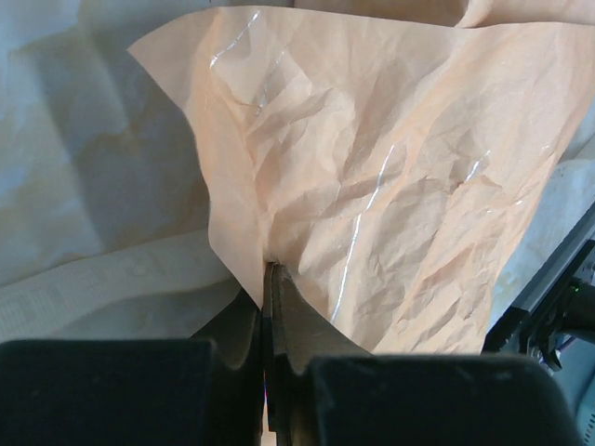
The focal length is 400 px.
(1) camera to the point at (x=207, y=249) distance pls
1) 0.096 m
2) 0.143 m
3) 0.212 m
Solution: 2
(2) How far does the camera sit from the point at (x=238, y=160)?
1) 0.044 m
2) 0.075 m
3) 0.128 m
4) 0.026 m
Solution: 3
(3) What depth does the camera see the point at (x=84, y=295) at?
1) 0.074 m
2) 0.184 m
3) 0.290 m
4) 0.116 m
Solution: 4
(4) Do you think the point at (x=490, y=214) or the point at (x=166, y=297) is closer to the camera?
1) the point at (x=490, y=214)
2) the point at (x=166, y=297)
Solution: 2
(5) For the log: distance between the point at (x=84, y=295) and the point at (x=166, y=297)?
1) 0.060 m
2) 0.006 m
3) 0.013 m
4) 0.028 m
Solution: 4
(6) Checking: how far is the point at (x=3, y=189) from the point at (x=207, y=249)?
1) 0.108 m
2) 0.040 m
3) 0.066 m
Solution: 3
